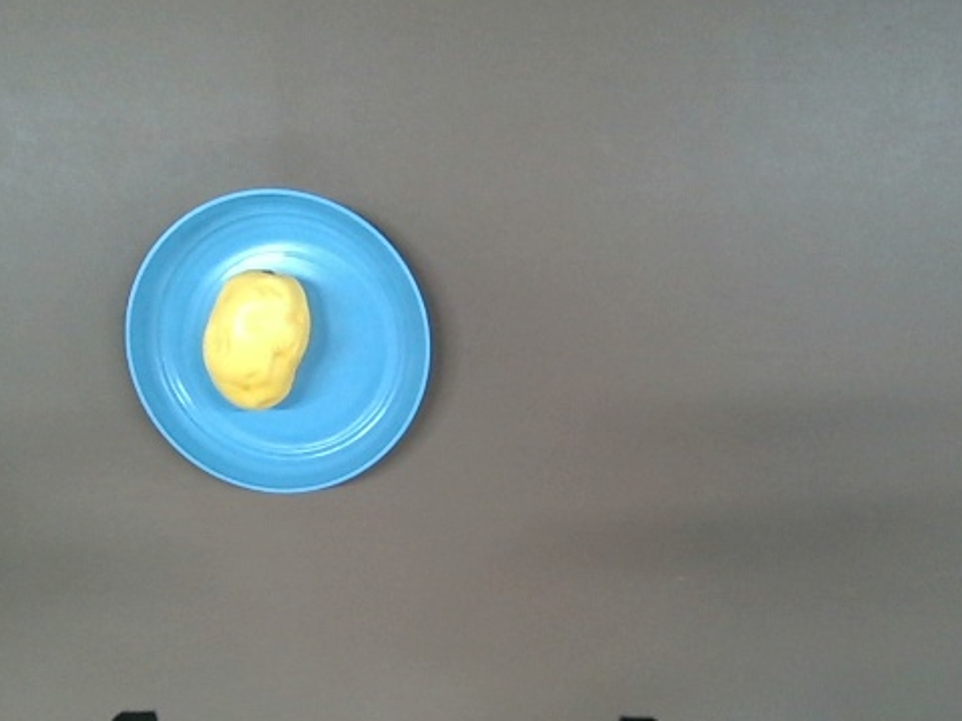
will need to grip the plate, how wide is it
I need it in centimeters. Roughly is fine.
The plate is roughly 20 centimetres across.
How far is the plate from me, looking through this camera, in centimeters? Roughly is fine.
The depth of the plate is 54 centimetres.
